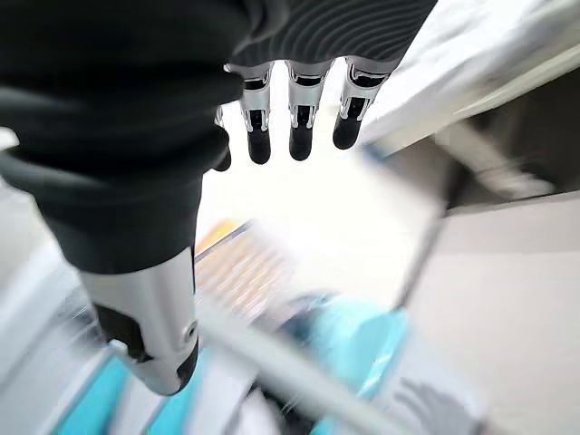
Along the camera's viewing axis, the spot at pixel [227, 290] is 16.7 inches out.
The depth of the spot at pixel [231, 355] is 15.8 inches.
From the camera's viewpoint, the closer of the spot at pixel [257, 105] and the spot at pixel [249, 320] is the spot at pixel [257, 105].
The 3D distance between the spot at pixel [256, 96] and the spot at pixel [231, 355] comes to 15.0 inches.
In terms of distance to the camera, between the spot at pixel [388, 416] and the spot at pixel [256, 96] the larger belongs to the spot at pixel [388, 416].
